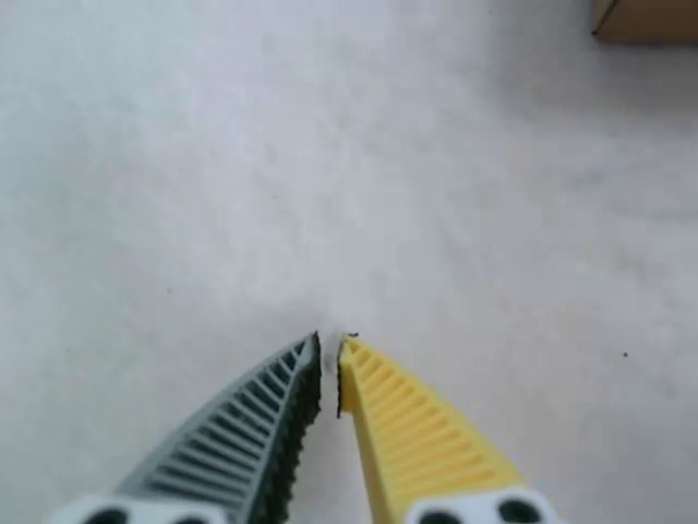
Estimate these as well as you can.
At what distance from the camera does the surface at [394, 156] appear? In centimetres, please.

The surface at [394, 156] sits about 17 cm away.

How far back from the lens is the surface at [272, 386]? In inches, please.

Somewhere near 4 in.

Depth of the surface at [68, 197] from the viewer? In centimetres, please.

Approximately 19 cm.

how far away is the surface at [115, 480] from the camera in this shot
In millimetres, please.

The camera is 163 mm from the surface at [115, 480].

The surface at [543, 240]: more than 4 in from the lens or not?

Yes.

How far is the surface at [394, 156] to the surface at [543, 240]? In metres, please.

0.06 m

